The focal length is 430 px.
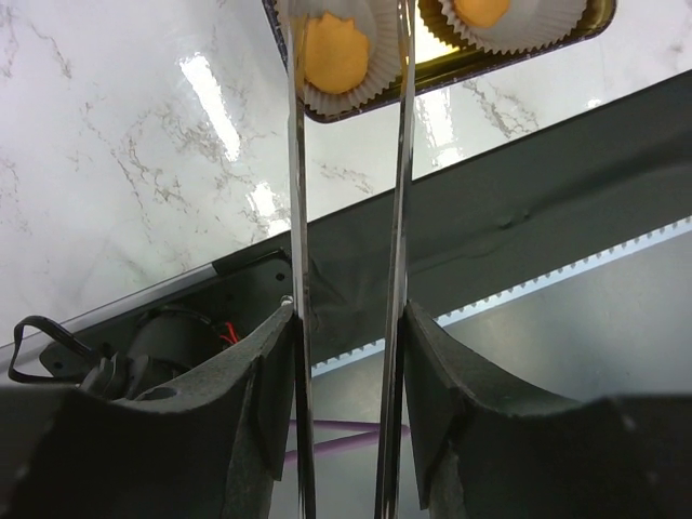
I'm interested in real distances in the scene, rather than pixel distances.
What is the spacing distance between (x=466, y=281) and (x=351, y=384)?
0.436 feet

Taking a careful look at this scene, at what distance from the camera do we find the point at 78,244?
286mm

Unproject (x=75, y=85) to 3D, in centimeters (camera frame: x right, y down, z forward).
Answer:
(-16.1, -10.2, 24.4)

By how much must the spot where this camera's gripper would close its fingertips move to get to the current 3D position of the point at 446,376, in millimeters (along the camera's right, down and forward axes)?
(20, 4, -66)

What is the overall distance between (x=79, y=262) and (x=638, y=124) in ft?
1.332

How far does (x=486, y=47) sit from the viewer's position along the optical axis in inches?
9.14

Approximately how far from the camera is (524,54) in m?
0.231

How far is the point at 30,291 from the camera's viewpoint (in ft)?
0.971

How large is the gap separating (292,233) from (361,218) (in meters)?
0.050

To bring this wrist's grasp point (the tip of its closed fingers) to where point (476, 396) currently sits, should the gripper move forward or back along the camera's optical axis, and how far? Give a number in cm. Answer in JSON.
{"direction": "back", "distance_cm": 7.8}

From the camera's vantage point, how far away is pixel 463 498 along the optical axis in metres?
0.070

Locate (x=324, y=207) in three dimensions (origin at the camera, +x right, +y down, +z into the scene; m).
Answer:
(-0.019, -0.038, 0.298)

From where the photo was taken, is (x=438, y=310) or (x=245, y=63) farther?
(x=438, y=310)

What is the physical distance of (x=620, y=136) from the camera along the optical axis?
30.1cm

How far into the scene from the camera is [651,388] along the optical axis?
1.381 ft

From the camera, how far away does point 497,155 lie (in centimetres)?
29.6

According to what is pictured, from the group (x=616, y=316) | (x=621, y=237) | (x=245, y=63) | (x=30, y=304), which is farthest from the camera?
(x=616, y=316)

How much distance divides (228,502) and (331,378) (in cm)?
29.9

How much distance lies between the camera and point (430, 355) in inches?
3.77

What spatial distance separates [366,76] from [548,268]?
0.214 m

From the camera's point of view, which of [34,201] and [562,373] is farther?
[562,373]

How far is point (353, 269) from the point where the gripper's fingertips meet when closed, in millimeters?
172

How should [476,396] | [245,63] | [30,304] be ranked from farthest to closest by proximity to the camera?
[30,304], [245,63], [476,396]

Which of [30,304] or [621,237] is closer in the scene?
[30,304]

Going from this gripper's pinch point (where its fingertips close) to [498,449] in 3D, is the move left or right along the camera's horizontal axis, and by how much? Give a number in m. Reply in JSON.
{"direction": "right", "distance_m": 0.019}

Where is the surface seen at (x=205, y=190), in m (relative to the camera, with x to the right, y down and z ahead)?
(-0.097, -0.047, 0.282)

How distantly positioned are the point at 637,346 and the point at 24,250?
51.0 cm
